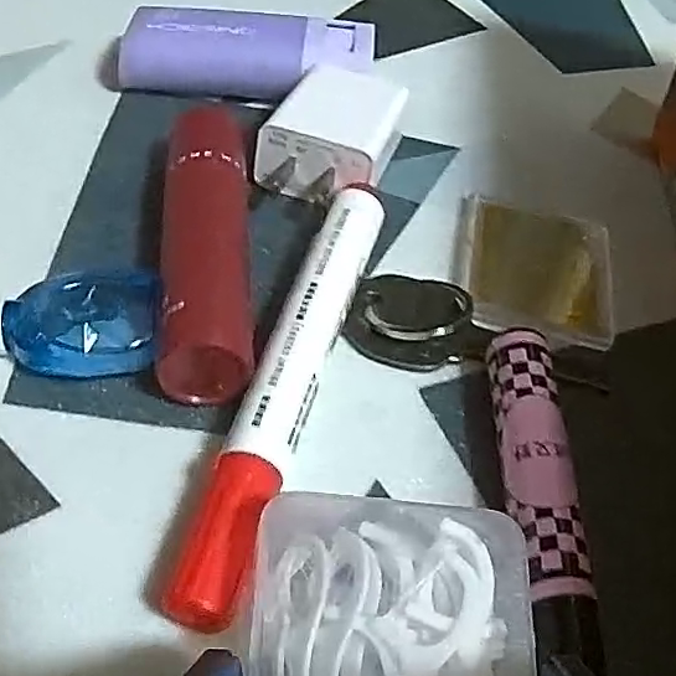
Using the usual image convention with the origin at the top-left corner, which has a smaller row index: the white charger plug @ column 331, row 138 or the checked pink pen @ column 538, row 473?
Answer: the white charger plug
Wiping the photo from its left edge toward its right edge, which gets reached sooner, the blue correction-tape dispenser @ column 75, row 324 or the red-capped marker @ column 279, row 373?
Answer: the blue correction-tape dispenser
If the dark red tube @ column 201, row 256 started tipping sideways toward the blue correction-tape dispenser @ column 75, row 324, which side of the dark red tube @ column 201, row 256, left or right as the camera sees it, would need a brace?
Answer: left
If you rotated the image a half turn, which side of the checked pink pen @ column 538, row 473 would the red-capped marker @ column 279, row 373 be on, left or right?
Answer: right
